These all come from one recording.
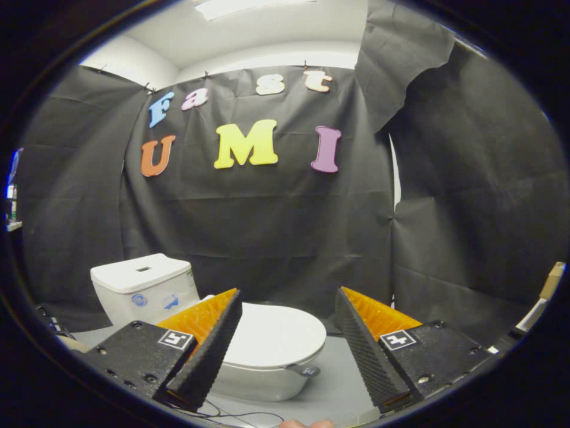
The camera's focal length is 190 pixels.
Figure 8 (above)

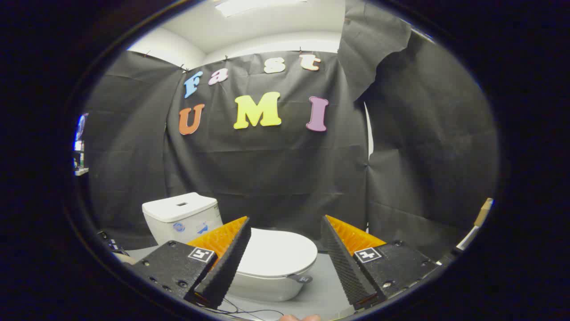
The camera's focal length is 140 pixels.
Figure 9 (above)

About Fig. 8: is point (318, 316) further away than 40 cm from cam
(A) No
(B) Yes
B
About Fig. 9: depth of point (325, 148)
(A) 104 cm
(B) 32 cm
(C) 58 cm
A
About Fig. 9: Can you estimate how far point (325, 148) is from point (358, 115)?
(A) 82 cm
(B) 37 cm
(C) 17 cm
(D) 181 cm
B
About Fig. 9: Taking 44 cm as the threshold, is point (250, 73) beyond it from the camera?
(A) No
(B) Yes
B
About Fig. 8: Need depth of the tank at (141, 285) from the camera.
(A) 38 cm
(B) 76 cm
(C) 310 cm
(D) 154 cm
A
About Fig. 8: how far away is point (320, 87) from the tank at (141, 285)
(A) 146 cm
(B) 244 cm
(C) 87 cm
A
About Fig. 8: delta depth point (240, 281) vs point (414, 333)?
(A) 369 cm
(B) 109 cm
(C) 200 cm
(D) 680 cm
B
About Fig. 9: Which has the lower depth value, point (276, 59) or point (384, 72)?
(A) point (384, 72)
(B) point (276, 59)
A
